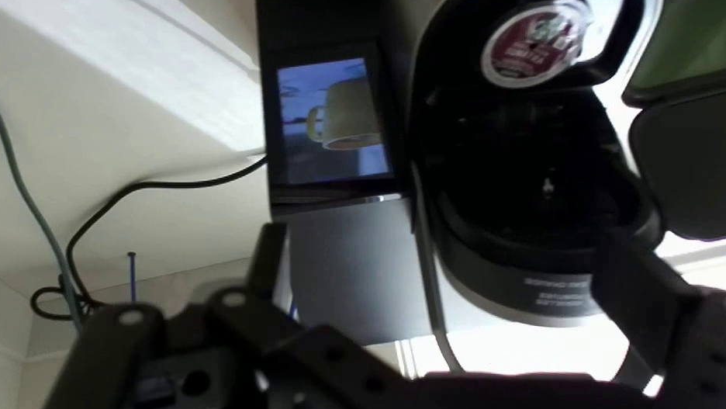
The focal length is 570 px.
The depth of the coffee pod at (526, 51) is 0.280 m.
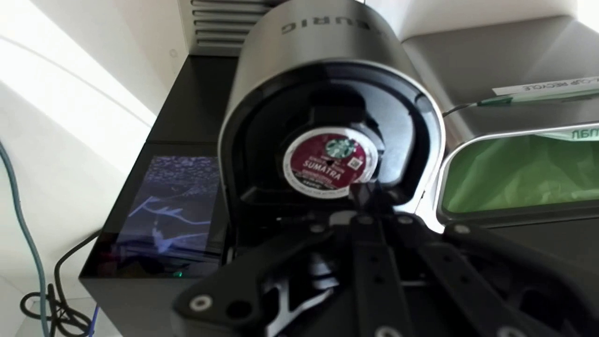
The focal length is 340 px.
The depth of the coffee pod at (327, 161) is 0.182 m.
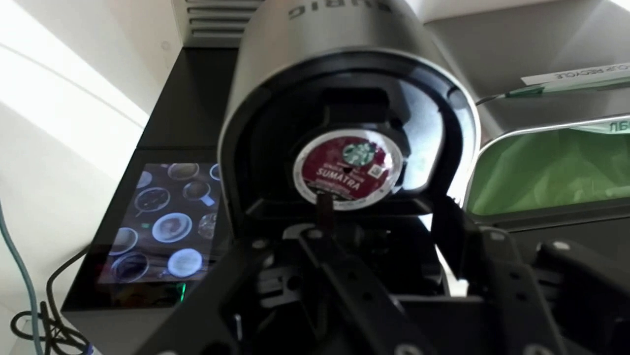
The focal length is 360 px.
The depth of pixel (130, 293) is 0.186 m.
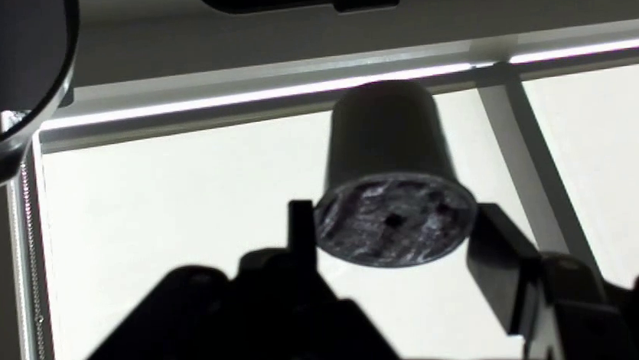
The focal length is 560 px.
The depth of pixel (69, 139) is 0.836 m.
